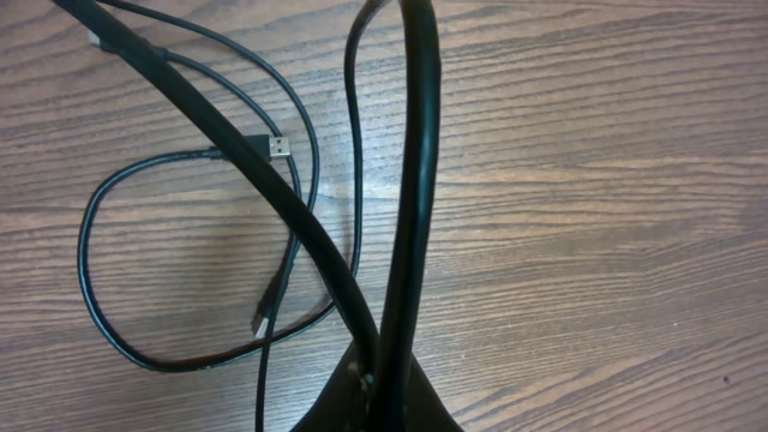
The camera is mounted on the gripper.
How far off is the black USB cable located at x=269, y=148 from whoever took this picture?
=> 247 millimetres
